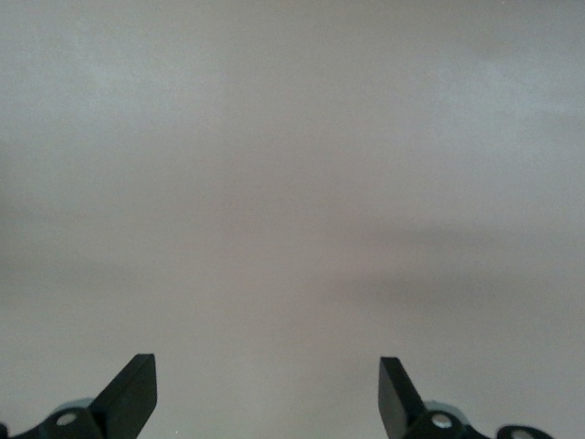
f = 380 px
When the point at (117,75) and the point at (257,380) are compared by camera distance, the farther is the point at (257,380).
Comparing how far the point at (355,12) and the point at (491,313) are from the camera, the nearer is the point at (355,12).
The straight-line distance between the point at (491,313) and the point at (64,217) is 67.0 cm.
